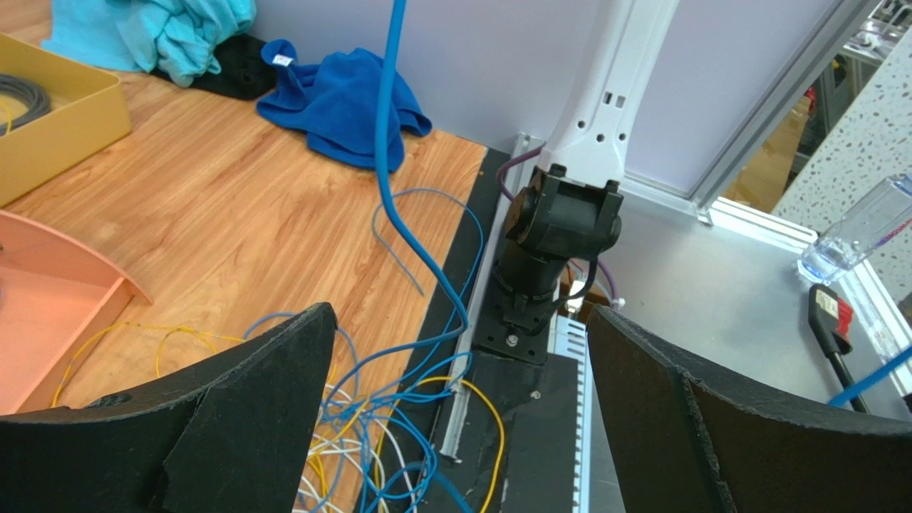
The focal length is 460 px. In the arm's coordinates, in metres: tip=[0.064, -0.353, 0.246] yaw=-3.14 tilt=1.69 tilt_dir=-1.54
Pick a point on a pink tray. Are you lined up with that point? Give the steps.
Pink tray: at (68, 291)
Going straight down, the gripper lands: below the picture
Error right in the picture ≈ -0.270 m
Error up in the picture ≈ 0.146 m
Picture right, in the arm's axes = (cos(yaw), sin(yaw)) = (cos(-3.14), sin(-3.14)) = (-1.000, -0.002)
Picture up, in the arm's axes = (-sin(yaw), cos(yaw)) = (0.002, -1.000)
Move = error right × picture right + error up × picture up = -0.270 × (-1.000, -0.002) + 0.146 × (0.002, -1.000) = (0.270, -0.145) m
Target = tip + move = (0.064, -0.353) + (0.270, -0.145) = (0.334, -0.498) m
Length of the move = √(0.270² + (-0.145)²) = 0.306 m
Lined up (within 0.02 m)? 0.306 ≥ 0.02, so no
